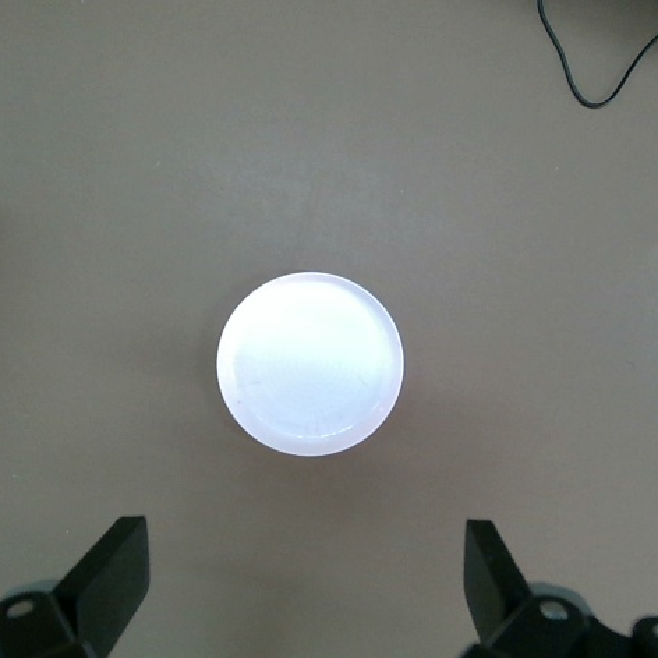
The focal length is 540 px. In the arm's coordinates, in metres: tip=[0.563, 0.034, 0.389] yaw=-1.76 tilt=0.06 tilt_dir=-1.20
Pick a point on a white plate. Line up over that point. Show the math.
White plate: at (311, 349)
Where the gripper would land: (314, 363)
Error right in the picture ≈ -0.002 m
Error up in the picture ≈ 0.015 m
Picture right, in the arm's axes = (cos(yaw), sin(yaw)) = (cos(-1.76), sin(-1.76)) = (-0.188, -0.982)
Picture up, in the arm's axes = (-sin(yaw), cos(yaw)) = (0.982, -0.188)
Move = error right · picture right + error up · picture up = -0.002 · (-0.188, -0.982) + 0.015 · (0.982, -0.188) = (0.015, -0.001) m
Target = tip + move = (0.563, 0.034) + (0.015, -0.001) = (0.578, 0.033) m
Distance to move = √(0.015² + (-0.001)²) = 0.015 m
Lined up to begin with (within 0.02 m)? 0.015 < 0.02, so yes
